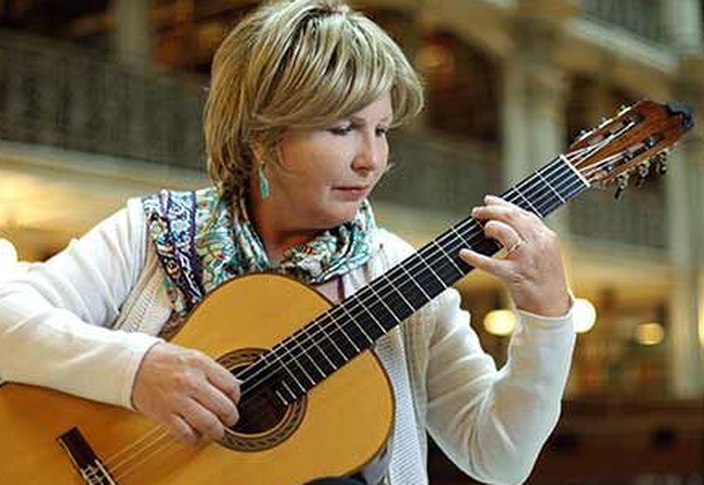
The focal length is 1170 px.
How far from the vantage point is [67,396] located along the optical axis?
1.38 metres

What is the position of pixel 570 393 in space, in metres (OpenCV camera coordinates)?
(2.33, 1.61, 12.47)

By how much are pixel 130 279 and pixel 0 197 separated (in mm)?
7202

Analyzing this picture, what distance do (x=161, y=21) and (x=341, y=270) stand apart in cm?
1010

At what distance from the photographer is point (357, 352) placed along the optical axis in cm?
137

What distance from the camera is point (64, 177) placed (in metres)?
8.00

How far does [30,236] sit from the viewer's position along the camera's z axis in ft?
30.9

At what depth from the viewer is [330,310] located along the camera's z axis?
140 centimetres

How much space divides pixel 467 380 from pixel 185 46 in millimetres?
9976

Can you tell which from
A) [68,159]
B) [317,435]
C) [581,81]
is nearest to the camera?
[317,435]

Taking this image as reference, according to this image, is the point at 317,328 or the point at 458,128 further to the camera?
the point at 458,128

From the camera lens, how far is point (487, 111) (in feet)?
44.3

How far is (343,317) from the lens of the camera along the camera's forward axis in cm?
139

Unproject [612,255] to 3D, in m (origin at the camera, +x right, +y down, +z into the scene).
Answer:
(2.96, 0.15, 13.29)

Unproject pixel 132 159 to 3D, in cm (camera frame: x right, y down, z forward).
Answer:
(-161, -61, 857)

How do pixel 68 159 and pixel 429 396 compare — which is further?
pixel 68 159

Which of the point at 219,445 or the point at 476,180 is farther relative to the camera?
the point at 476,180

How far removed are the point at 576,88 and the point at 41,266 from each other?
1346 cm

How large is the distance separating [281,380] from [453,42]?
12.5m

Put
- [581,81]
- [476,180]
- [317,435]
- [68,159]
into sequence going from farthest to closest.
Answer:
[581,81] → [476,180] → [68,159] → [317,435]

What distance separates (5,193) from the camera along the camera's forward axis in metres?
8.27

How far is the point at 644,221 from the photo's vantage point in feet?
46.2

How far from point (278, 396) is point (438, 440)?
30 centimetres
